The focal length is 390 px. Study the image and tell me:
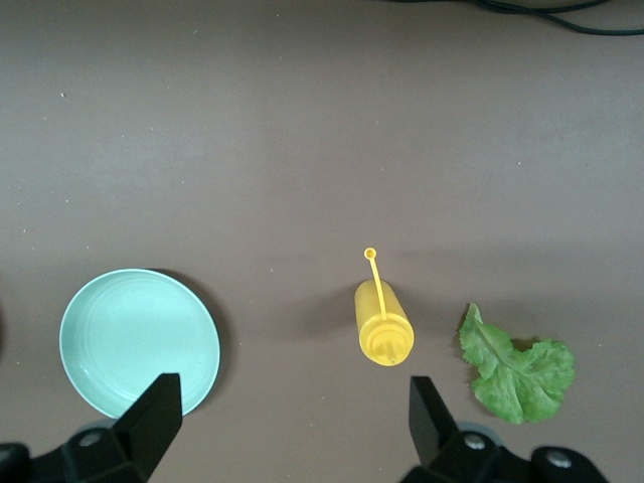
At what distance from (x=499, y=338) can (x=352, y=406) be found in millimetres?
199

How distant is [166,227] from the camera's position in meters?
0.475

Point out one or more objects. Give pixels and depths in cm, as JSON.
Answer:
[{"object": "yellow squeeze bottle", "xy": [382, 324], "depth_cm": 33.1}, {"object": "lettuce leaf", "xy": [518, 367], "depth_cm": 46.2}]

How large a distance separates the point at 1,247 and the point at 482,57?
0.626 metres

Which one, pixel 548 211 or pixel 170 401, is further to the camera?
pixel 548 211

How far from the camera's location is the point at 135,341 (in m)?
0.489

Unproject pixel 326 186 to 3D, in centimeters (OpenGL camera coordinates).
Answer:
(0.2, 6.7, -46.1)

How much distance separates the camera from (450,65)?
1.437 feet

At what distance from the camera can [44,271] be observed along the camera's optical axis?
489 mm

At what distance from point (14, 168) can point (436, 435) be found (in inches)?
22.41

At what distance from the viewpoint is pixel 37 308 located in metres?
0.495

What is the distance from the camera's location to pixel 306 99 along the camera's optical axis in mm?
449

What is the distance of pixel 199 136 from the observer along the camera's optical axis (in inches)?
18.10

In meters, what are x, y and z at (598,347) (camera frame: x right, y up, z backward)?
(0.335, -0.128, -0.472)

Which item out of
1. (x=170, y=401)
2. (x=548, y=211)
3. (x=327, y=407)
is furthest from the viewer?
(x=327, y=407)

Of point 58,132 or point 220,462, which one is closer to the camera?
point 58,132

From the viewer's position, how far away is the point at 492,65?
436 millimetres

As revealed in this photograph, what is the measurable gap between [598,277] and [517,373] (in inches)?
5.91
